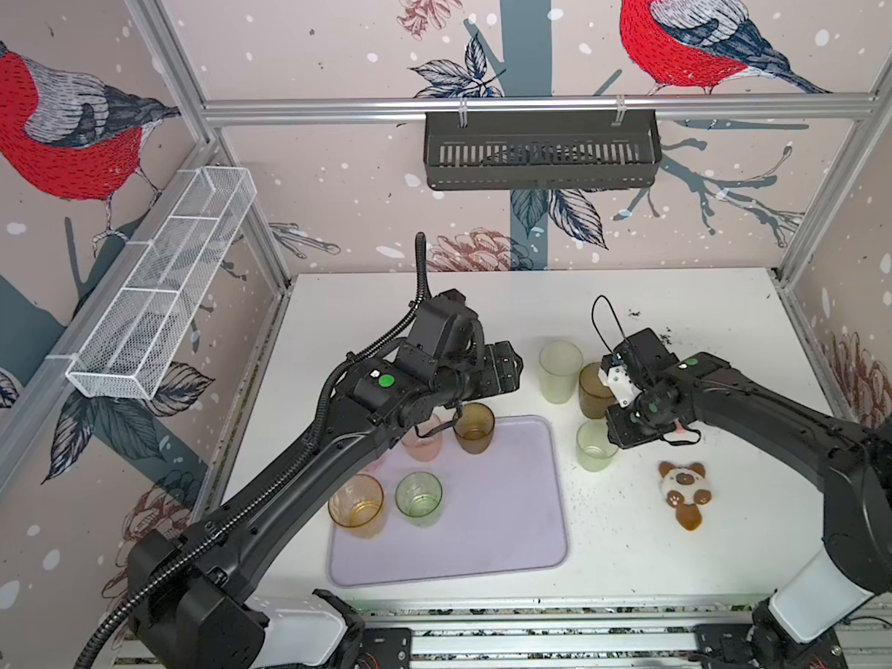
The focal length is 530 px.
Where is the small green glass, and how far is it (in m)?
(418, 494), 0.885 m
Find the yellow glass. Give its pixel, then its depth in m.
(356, 503), 0.877 m
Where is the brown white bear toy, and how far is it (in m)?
(686, 488), 0.876 m
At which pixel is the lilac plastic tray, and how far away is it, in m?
(503, 507), 0.886 m
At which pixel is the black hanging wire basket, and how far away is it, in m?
(621, 150), 0.952 m
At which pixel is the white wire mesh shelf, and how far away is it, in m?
(115, 367), 0.694 m
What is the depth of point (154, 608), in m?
0.433
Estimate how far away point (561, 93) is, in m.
0.954
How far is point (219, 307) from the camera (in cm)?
103.5
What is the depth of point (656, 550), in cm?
85.2
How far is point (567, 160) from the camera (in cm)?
106.4
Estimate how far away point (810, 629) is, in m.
0.606
